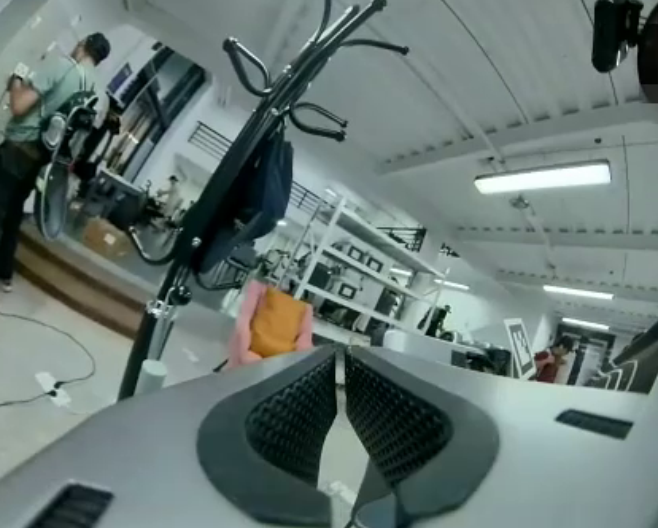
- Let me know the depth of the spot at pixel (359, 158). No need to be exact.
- 10 feet
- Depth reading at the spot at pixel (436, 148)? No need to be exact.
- 7 feet
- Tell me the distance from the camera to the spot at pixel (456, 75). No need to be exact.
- 4 feet
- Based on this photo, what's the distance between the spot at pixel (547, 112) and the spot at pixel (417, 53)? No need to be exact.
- 4 feet
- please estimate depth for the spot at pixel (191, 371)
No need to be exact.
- 6 feet
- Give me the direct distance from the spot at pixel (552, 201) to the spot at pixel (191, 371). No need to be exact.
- 13 feet
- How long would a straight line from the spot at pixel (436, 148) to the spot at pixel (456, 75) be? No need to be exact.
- 3 feet
